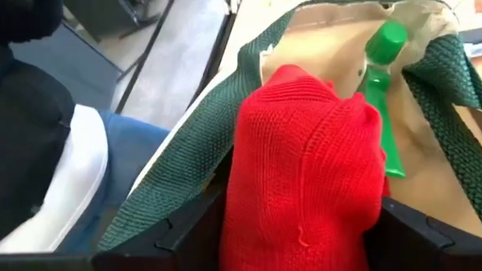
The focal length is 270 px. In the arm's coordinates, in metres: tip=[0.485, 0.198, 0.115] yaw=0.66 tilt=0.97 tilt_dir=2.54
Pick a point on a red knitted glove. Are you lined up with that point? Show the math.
Red knitted glove: at (303, 180)
Going straight down, the gripper lands at: (292, 191)
Gap right in the picture ≈ 0.012 m
Gap up in the picture ≈ -0.008 m, ignoring height (the point only appears above the landing spot because of the viewpoint)
Picture right, in the arm's axes = (cos(yaw), sin(yaw)) = (cos(0.66), sin(0.66)) = (0.790, 0.613)
Picture up, in the arm's axes = (-sin(yaw), cos(yaw)) = (-0.613, 0.790)
Move = gap right × picture right + gap up × picture up = 0.012 × (0.790, 0.613) + (-0.008) × (-0.613, 0.790) = (0.014, 0.001) m
Goal = tip + move = (0.485, 0.198) + (0.014, 0.001) = (0.499, 0.199) m
Distance to move = √(0.014² + 0.001²) = 0.014 m
Lined up (within 0.02 m)? 0.014 < 0.02, so yes
